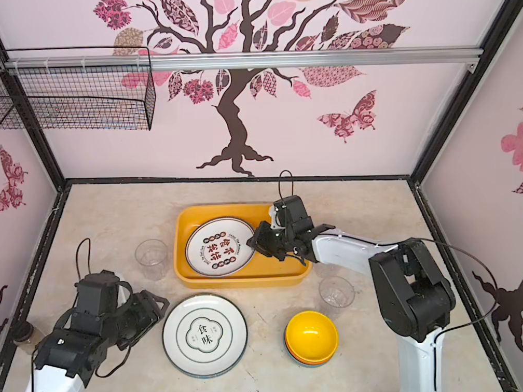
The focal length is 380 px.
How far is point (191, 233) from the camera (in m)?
1.070
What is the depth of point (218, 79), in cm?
101.7
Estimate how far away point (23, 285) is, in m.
1.056
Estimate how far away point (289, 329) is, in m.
0.851
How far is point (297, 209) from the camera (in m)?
0.820
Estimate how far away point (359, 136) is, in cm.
117.0
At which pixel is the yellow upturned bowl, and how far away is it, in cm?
(311, 338), 87.3 cm
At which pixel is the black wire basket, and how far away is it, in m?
(17, 99), 0.988 m
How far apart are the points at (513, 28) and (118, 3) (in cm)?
90.5
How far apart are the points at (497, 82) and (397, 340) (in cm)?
75.3
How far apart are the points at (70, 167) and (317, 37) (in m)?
0.884
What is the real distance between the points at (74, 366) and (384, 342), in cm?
70.3
